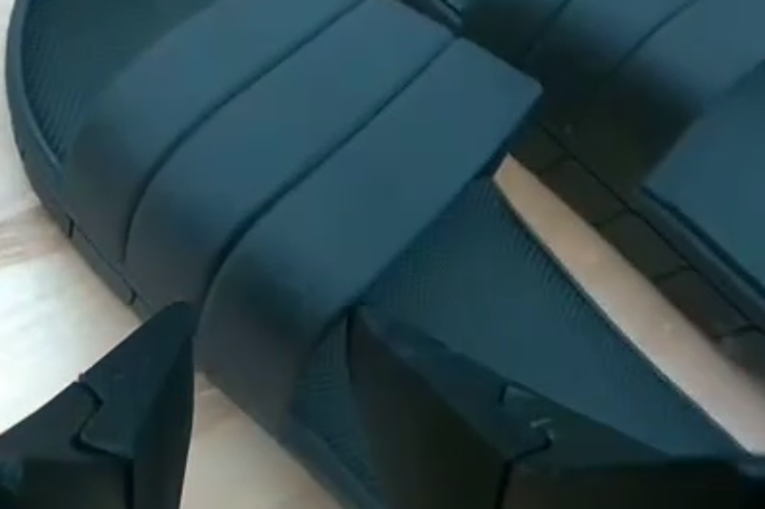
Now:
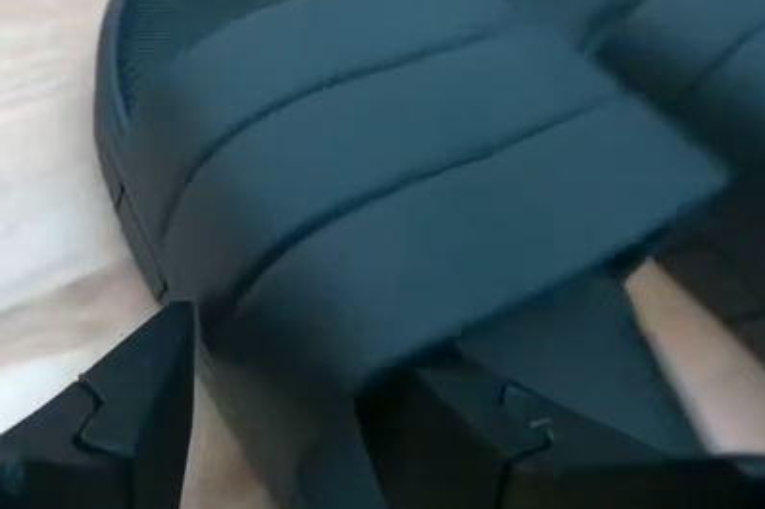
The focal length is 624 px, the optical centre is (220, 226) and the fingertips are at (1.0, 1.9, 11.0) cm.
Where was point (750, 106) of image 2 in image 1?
[589, 37]
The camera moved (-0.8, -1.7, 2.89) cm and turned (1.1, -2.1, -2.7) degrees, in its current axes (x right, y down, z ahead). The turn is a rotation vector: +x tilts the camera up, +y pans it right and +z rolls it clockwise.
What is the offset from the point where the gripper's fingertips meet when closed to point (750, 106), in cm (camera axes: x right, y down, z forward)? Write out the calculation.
In image 1: (589, 37)
Lens distortion: small
With the camera's turn undone = (589, 37) rotated by (-1.1, 2.1, 2.7) degrees = (627, 64)
Parallax in x = 627 - 750 = -123 px
Pixels from centre = 627 - 220 = 407 px
Depth = (focal length * move right - pixels from centre * move ahead) / parallax = (624 * (-0.8) - 407 * 2.89) / (-123) = (-499.2 - 1176.23) / (-123) = -1675.43 / (-123) = 13.6 cm
Right of the camera ≈ 11.7 cm
Down from the camera ≈ -2.7 cm
From the fingertips = (right, down, depth) - fingertips = (11.7, -2.7, 13.6) - (1.0, 1.9, 11.0) = (10.7, -4.6, 2.6) cm
Would the fingertips close on that exact spot? no
